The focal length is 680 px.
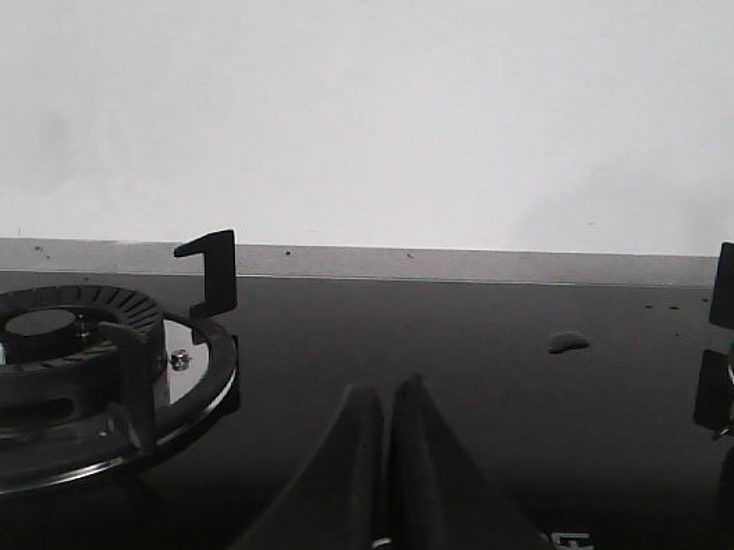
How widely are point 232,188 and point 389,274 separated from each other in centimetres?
15.5

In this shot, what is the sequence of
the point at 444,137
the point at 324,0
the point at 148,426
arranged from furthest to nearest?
the point at 444,137 → the point at 324,0 → the point at 148,426

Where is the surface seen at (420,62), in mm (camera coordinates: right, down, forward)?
(43, -168, 532)

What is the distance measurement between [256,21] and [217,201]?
0.15m

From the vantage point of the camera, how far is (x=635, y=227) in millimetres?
574

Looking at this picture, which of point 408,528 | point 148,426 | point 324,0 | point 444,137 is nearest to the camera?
point 408,528

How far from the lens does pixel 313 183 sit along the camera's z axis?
0.56m

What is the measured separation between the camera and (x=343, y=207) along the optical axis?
57.2 cm

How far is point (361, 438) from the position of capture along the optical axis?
0.09 metres

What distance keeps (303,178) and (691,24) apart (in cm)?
33.1

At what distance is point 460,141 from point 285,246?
0.17 meters

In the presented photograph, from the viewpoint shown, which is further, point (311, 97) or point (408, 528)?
point (311, 97)

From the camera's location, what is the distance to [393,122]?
548 mm

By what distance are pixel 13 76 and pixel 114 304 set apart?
0.945ft

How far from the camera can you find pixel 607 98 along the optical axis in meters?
0.54

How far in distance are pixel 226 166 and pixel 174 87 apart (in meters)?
0.07

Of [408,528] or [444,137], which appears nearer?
[408,528]

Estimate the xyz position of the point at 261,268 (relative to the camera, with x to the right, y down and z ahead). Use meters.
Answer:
(-0.081, -0.005, 0.529)

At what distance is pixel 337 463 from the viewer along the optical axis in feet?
0.28

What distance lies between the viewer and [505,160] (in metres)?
0.56

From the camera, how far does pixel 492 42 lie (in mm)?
527

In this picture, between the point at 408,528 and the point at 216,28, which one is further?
the point at 216,28

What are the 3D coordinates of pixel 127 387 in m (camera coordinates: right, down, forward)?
(-0.094, 0.044, 0.276)
